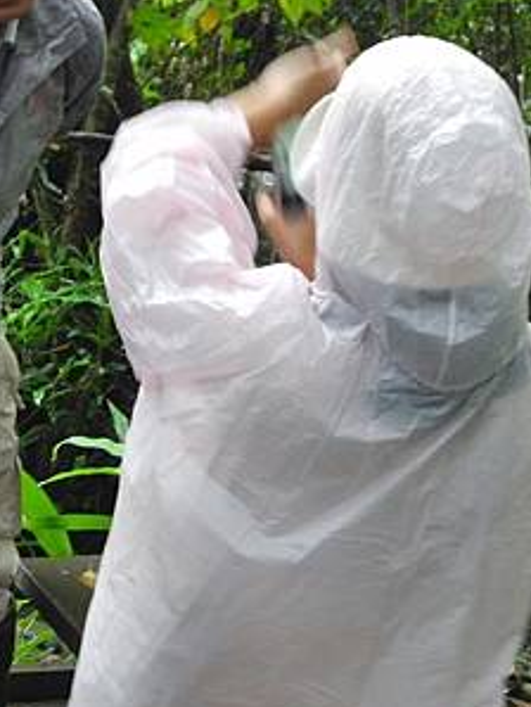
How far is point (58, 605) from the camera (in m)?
3.623
